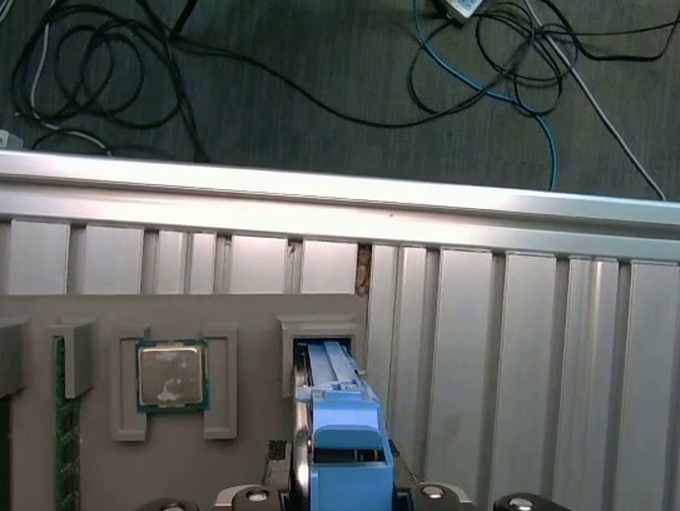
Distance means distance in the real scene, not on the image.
As the crow flies, the spot at pixel (609, 93) to the spot at pixel (489, 74) is 29.6 cm.
The photo places the spot at pixel (623, 107) at a depth of 120.7 cm.
The camera's distance to the spot at pixel (609, 93) comes out to 120.3 cm.
The distance from the camera to the spot at pixel (11, 479) is 24.8 cm.
Looking at the spot at pixel (105, 75) and the spot at pixel (342, 202), what sits nearer the lens is the spot at pixel (342, 202).
